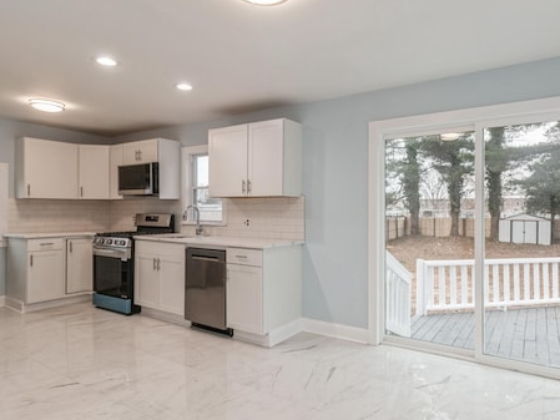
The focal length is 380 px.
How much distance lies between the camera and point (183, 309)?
4.37 meters

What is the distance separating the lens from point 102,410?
8.52 ft

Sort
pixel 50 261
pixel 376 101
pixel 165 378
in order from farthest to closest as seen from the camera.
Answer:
pixel 50 261
pixel 376 101
pixel 165 378

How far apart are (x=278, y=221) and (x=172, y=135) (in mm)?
2211

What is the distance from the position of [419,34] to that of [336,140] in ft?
5.13

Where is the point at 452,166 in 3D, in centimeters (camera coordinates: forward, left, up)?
(331, -157, 40)

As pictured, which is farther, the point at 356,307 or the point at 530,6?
the point at 356,307

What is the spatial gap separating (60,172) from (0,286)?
5.38ft

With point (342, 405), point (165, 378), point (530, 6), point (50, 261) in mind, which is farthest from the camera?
point (50, 261)

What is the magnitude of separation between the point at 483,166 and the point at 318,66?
1.62 meters

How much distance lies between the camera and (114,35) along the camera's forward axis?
2726 mm

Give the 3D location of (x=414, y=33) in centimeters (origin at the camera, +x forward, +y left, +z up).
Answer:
(244, -90, 117)

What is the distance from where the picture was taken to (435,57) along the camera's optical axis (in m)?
2.80

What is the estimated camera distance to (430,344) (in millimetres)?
3393

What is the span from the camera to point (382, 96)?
3598mm

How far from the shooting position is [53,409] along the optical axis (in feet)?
8.60

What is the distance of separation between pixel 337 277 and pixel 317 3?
2.58 metres

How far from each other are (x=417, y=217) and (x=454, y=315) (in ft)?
3.15

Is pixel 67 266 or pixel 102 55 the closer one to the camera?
pixel 102 55

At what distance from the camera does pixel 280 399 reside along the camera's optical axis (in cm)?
264

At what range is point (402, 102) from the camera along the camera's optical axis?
3478 mm

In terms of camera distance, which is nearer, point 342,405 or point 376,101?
point 342,405

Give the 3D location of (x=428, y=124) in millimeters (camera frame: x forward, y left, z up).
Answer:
(3299, -1340, 774)
